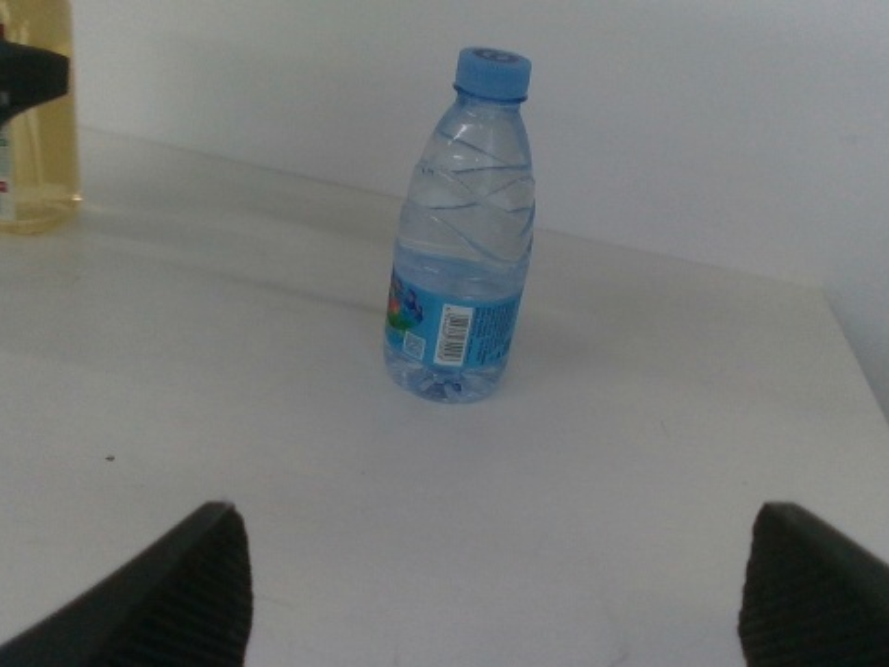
From the fingertips, how far forward (along the gripper axis) is the yellow juice bottle? Give it in mm.
360 mm
find the forward offset of the blue cap from the fingertips along the gripper's pointing direction
Give it in mm.
267 mm
Sideways, where's the yellow juice bottle compared to the fingertips? Give it in mm.
252 mm left
